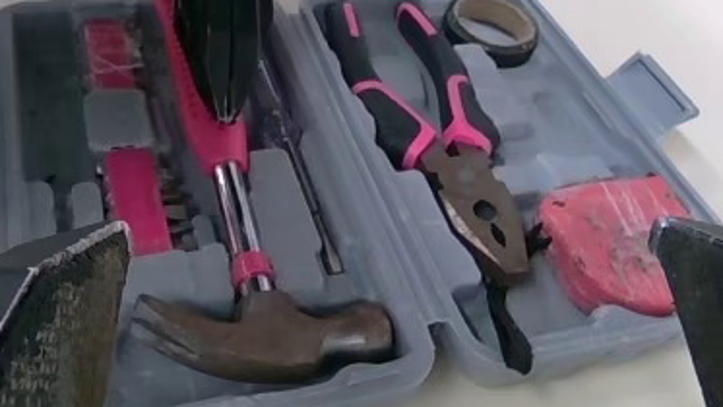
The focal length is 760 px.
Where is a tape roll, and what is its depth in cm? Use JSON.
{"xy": [491, 24], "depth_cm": 35.3}
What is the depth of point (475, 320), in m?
0.240
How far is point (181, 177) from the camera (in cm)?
26.6
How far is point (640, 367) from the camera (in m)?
0.246
